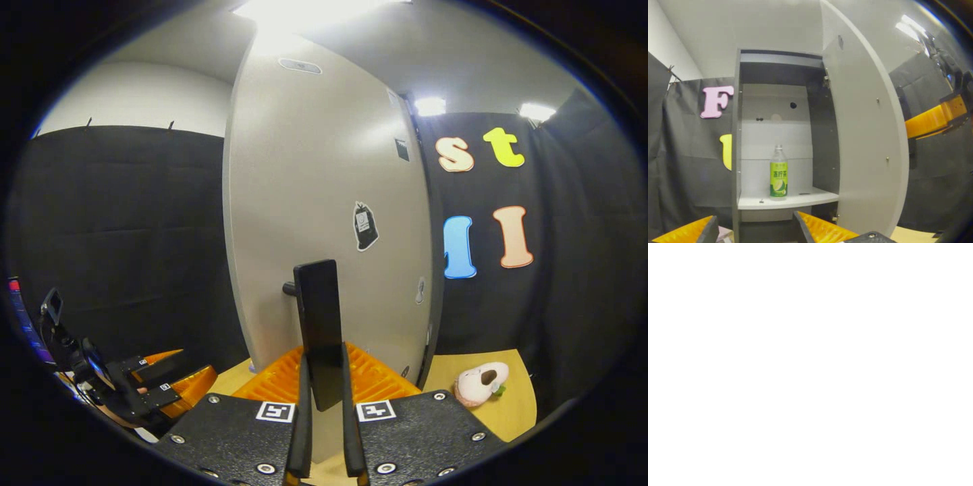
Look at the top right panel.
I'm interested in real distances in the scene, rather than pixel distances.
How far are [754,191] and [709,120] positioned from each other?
77.0 cm

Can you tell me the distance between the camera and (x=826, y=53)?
64.7 centimetres

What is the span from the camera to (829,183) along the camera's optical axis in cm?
61.5

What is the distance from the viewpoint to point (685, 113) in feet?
3.150

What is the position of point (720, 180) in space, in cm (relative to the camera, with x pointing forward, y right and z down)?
(84.1, -57.3, 45.3)

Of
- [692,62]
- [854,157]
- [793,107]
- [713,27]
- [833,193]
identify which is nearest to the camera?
[854,157]

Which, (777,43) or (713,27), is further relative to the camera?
(777,43)

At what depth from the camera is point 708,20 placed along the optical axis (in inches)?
61.68

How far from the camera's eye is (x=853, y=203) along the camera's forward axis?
429 millimetres

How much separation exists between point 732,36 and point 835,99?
2525mm

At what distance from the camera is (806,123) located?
33.81 inches

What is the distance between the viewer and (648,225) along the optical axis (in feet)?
1.117

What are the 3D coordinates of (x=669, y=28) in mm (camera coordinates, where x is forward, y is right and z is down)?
(1254, -1922, -1840)

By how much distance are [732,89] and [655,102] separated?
2.293 feet

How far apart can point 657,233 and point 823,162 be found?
124.9 cm

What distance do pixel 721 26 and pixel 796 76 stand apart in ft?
7.204

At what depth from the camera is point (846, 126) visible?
21.44 inches

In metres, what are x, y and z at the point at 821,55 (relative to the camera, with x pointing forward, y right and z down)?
(0.687, 0.077, -0.350)

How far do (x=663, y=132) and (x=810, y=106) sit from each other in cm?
112.2

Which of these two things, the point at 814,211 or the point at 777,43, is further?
the point at 777,43

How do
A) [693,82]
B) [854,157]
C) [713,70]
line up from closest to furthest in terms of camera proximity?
[854,157] → [693,82] → [713,70]

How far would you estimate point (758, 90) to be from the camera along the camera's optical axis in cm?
82.0

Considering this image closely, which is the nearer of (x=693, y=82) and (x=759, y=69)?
(x=759, y=69)
